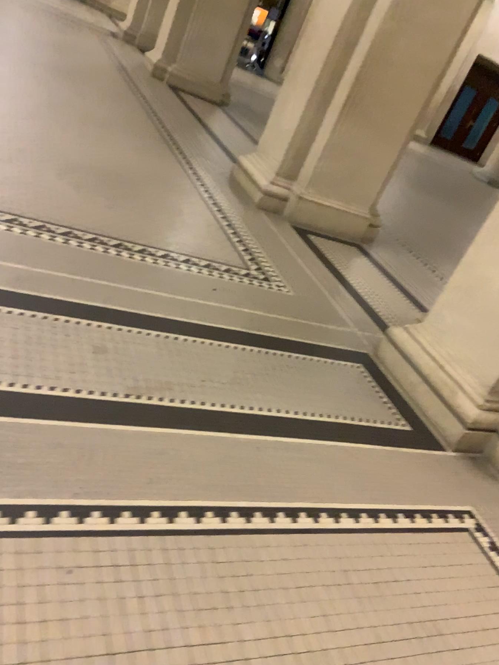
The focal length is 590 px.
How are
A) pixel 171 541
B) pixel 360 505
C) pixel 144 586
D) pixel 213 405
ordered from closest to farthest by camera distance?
1. pixel 144 586
2. pixel 171 541
3. pixel 360 505
4. pixel 213 405

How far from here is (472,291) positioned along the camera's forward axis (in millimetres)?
2677

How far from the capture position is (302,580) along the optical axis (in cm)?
163

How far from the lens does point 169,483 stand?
1757 millimetres

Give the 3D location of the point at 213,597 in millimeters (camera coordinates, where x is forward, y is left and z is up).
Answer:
(1478, 89, -656)

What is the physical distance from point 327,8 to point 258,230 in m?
1.68

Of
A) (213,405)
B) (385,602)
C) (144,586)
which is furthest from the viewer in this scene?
(213,405)

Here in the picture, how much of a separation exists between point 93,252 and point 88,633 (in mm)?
1896

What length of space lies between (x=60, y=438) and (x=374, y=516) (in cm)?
105

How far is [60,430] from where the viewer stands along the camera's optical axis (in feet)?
5.76

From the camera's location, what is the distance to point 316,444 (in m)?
2.23

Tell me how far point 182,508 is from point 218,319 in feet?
4.04

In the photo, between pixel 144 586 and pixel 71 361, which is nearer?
pixel 144 586

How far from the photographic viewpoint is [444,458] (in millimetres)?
2498

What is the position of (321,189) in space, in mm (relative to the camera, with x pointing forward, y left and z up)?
(4607, -567, 1123)

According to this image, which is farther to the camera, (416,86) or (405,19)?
(416,86)

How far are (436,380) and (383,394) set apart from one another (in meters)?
0.25

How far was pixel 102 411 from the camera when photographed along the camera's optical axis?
1899 mm

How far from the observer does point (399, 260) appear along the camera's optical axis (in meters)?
4.97

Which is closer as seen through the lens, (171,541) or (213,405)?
(171,541)

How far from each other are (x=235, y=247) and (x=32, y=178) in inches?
48.6

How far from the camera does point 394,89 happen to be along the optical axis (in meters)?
4.31

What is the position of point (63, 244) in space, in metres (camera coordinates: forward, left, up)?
(2.77, 0.87, 0.41)
